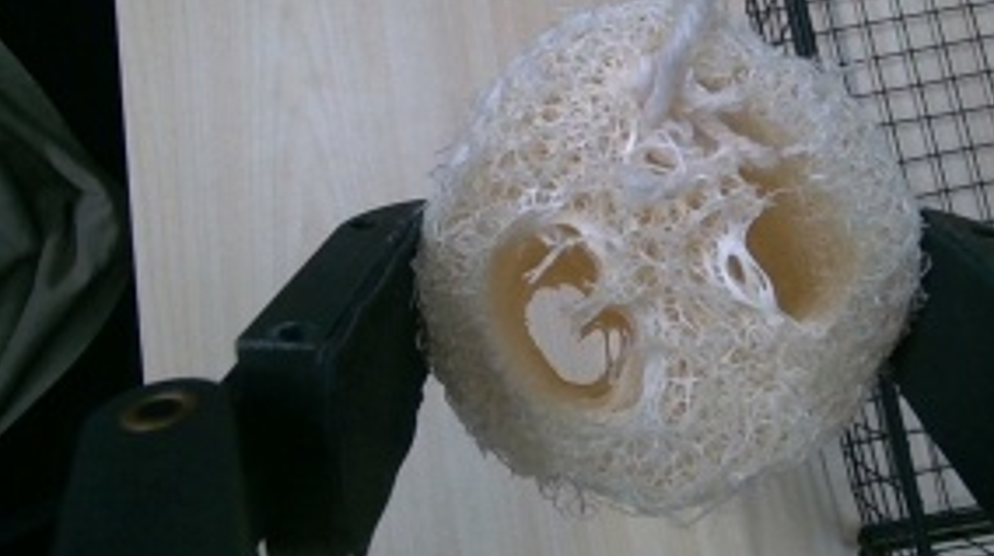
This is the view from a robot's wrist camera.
Width of the loofah sponge please. In metres, please. No need to be exact. -> 0.05 m
